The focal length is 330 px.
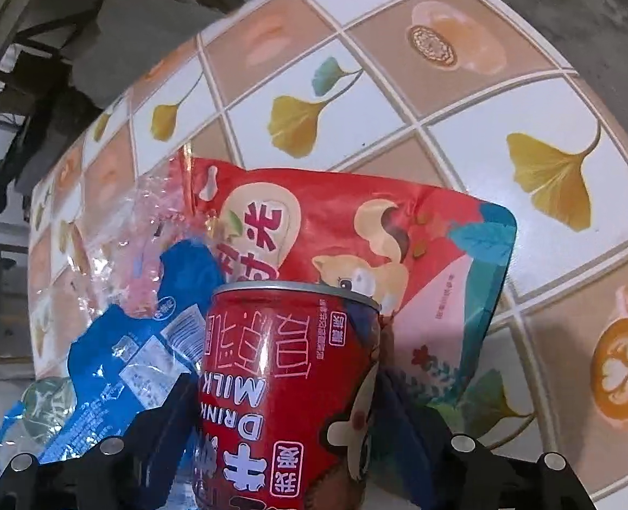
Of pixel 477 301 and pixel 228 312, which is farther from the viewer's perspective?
pixel 477 301

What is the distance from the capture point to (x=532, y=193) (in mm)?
110

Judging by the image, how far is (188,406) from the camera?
0.291ft

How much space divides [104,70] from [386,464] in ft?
4.034

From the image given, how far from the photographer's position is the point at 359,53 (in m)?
0.159

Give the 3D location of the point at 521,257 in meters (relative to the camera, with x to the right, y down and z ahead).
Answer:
(0.078, -0.001, 0.109)

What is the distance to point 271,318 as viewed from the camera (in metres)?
0.086

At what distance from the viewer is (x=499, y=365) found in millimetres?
105

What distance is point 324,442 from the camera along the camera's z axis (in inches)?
3.09

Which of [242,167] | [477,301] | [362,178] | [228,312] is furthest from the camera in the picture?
[242,167]

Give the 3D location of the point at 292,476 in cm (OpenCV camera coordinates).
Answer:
(-0.5, 5.7, 7.3)

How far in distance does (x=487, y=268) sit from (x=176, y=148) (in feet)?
0.673

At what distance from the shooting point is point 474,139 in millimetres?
124

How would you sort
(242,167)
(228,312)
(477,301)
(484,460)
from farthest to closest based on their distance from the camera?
1. (242,167)
2. (477,301)
3. (228,312)
4. (484,460)

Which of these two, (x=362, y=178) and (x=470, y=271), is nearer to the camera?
(x=470, y=271)

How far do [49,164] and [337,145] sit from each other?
1150mm

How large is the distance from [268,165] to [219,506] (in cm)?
15.4

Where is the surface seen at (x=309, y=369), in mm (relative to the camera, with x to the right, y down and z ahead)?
(-1, 29, 82)

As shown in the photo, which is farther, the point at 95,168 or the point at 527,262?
the point at 95,168

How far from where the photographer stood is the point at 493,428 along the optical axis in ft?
0.327

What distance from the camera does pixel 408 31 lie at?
0.148m

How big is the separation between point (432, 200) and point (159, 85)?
25.7cm

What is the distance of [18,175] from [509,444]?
1358 millimetres
